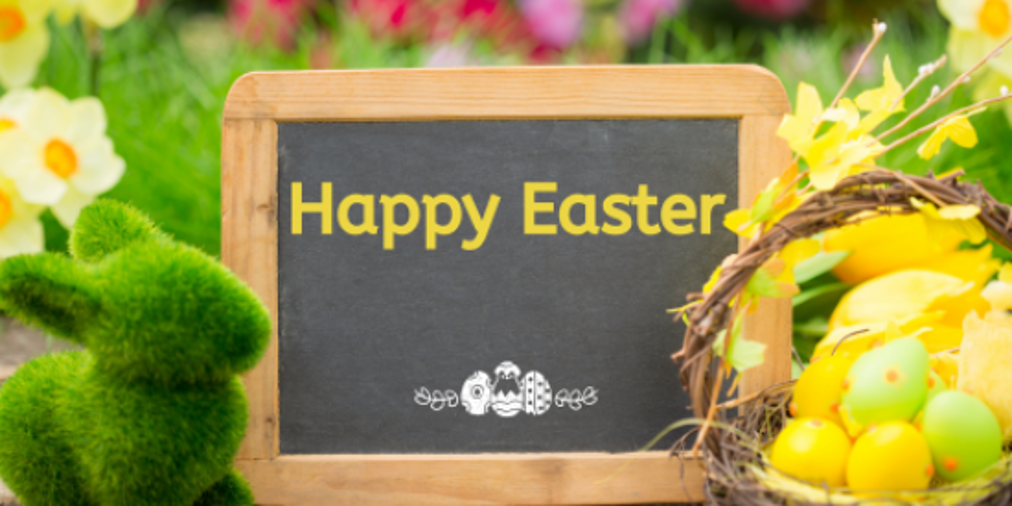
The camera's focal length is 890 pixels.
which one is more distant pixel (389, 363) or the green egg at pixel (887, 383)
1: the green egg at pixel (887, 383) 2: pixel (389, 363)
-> 2
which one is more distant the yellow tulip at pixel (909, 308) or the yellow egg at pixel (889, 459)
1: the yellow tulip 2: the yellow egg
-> 1
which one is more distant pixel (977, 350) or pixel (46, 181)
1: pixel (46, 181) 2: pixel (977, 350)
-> 1
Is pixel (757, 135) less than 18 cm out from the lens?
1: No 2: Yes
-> 1
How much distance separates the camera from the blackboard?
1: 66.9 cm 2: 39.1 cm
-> 2
